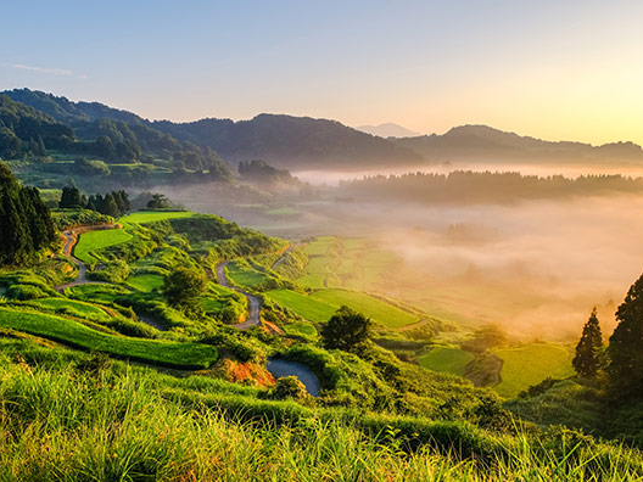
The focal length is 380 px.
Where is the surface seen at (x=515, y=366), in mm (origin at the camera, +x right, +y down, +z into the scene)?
(25134, 16403, 50875)

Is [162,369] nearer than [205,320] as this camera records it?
Yes

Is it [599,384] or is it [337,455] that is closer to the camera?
[337,455]

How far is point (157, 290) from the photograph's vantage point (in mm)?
53222

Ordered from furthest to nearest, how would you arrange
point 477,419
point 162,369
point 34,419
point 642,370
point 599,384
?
point 599,384 → point 642,370 → point 162,369 → point 477,419 → point 34,419

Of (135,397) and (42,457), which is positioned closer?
(42,457)

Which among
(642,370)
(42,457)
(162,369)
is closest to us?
(42,457)

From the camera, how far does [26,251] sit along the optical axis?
49331 mm

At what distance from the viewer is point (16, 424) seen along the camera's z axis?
5.22 m

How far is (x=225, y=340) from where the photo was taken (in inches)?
974

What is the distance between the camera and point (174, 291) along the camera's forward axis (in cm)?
4492

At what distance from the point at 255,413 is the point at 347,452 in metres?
7.96

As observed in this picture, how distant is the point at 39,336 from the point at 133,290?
33498 millimetres

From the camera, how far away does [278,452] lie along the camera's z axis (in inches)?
193

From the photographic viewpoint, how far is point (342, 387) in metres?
23.1

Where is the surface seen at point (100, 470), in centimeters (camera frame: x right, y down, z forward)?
(-231, 240, 393)

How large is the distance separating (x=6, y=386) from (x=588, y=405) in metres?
41.1

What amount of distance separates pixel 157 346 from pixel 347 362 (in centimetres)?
1388

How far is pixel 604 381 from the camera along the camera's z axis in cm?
3974

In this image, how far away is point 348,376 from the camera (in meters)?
25.3

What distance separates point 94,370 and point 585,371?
50.4 metres

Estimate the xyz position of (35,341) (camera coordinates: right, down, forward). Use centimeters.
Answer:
(-1476, 520, 1932)

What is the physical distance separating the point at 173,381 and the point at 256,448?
1246 cm
